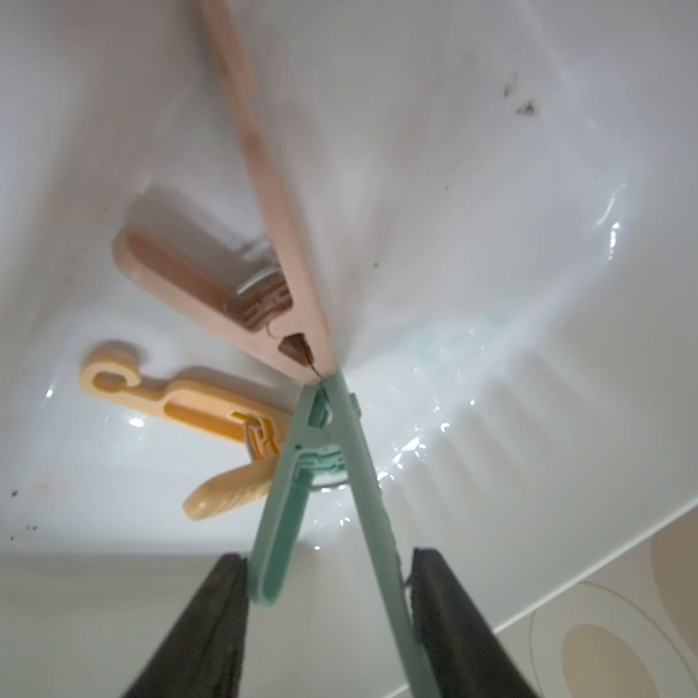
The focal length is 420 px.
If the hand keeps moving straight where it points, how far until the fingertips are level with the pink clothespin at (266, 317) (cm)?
2.3 cm
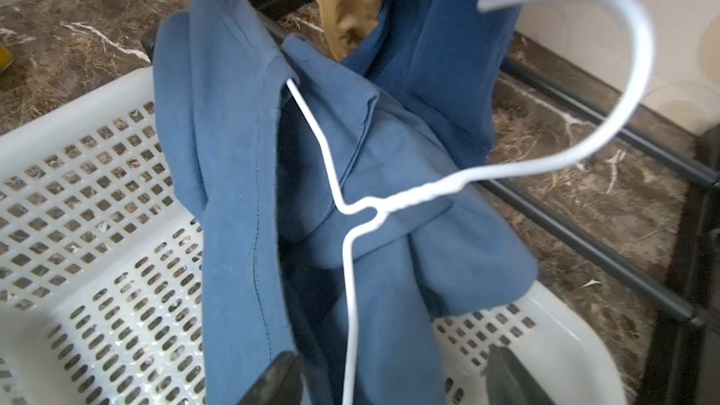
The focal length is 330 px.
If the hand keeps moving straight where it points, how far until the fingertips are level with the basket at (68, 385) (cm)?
7.2 cm
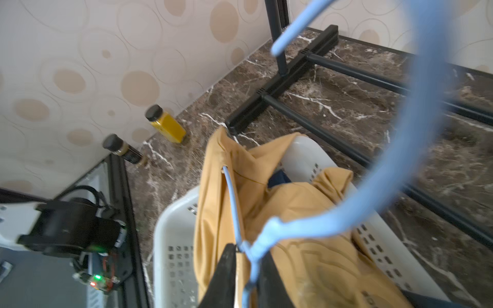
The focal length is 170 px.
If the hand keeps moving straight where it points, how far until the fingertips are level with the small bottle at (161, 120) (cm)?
35.6 cm
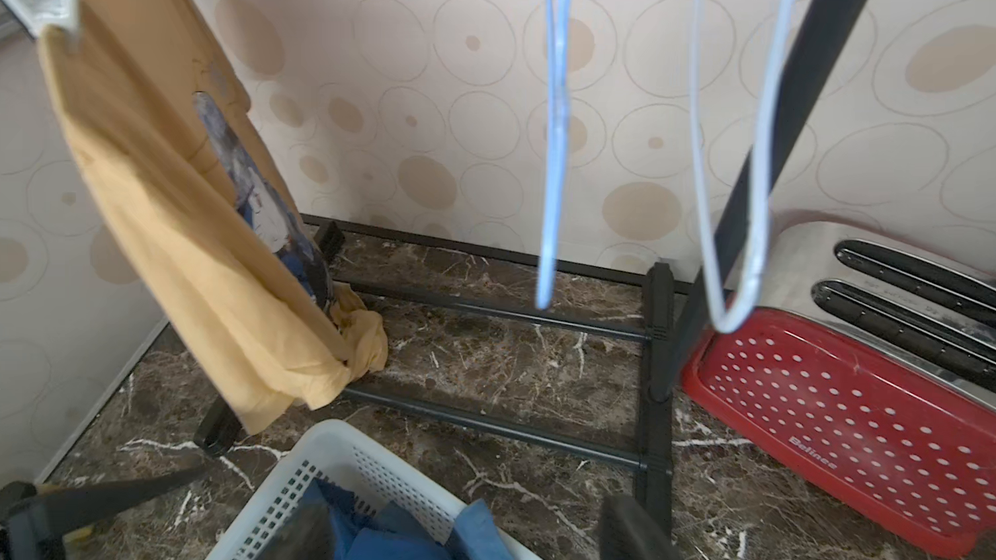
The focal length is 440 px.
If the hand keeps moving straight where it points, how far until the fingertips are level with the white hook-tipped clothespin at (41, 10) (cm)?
16.9 cm
